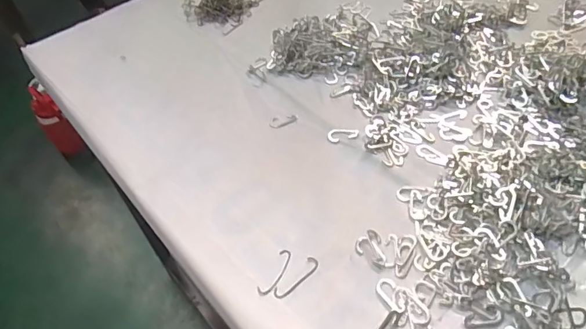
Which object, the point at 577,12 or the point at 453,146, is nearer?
the point at 453,146

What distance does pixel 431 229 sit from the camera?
46.3 cm

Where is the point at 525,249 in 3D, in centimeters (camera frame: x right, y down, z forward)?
(22.4, 8.2, 43.4)

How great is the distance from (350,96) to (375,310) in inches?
11.59

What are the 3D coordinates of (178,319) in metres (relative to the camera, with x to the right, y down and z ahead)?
(-0.327, 0.443, 1.288)

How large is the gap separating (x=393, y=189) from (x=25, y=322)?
1420 millimetres

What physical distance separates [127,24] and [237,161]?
37.0cm

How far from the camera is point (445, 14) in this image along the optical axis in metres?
0.683

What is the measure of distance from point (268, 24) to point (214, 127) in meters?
0.225

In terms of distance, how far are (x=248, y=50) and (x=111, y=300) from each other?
3.502 feet

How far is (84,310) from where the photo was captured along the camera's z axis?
1.439 metres

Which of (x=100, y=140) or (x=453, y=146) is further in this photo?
(x=100, y=140)

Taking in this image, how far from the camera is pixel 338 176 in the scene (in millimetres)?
522

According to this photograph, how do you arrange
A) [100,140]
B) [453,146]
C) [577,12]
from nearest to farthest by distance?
[453,146] < [100,140] < [577,12]

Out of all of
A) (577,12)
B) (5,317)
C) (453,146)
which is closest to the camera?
(453,146)

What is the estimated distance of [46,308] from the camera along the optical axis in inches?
57.94

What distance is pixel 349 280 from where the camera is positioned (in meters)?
0.438

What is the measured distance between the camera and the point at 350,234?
47.0cm

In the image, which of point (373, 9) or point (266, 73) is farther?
point (373, 9)

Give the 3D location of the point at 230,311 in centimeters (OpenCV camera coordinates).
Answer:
(-5.8, 13.7, 42.2)

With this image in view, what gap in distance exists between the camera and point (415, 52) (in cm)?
62.7

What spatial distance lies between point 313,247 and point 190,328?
3.082 feet

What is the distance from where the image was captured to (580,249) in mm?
439
